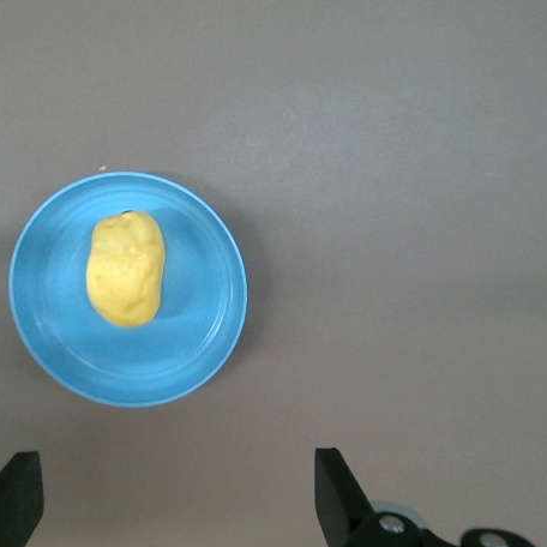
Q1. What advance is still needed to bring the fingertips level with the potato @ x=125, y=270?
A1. 20 centimeters

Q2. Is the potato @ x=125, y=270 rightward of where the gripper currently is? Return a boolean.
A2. False

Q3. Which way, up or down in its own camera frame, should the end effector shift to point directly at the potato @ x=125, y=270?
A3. Up

